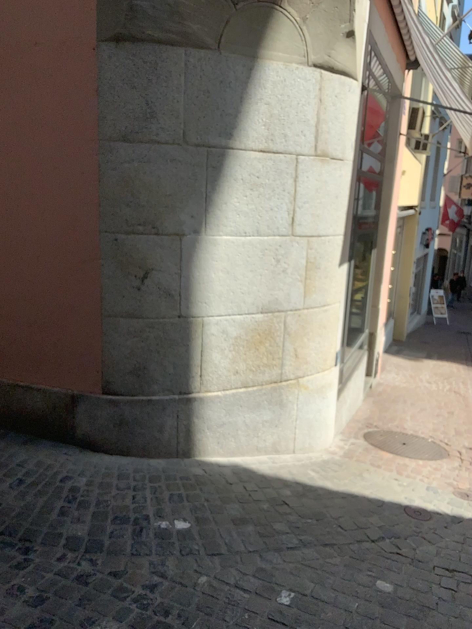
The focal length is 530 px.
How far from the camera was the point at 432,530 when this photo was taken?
9.93 feet

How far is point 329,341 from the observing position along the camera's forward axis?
394cm

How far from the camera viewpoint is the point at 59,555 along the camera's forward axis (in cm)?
249

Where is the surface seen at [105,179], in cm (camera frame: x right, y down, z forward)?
(-75, -76, 303)

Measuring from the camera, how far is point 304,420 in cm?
391

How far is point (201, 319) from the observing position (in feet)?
10.9

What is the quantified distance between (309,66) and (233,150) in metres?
0.74

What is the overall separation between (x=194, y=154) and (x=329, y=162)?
3.22 ft

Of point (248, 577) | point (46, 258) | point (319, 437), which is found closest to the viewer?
point (248, 577)

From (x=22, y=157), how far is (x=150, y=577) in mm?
2422

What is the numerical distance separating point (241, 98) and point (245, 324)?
54.2 inches

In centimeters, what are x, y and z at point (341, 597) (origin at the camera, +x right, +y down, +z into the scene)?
(47, 127, 237)

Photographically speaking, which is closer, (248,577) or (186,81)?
(248,577)

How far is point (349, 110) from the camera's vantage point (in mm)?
3545

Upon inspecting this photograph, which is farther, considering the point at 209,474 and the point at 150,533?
the point at 209,474

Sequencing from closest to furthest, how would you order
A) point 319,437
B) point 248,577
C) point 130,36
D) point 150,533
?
point 248,577 → point 150,533 → point 130,36 → point 319,437

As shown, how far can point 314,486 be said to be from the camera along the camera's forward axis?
131 inches

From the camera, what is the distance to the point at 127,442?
3363mm

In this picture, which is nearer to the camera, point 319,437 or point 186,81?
point 186,81

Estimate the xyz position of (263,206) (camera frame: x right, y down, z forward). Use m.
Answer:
(0.16, -0.66, 3.31)

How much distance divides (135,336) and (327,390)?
62.4 inches

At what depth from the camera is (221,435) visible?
3543 millimetres

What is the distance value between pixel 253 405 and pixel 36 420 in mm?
1437
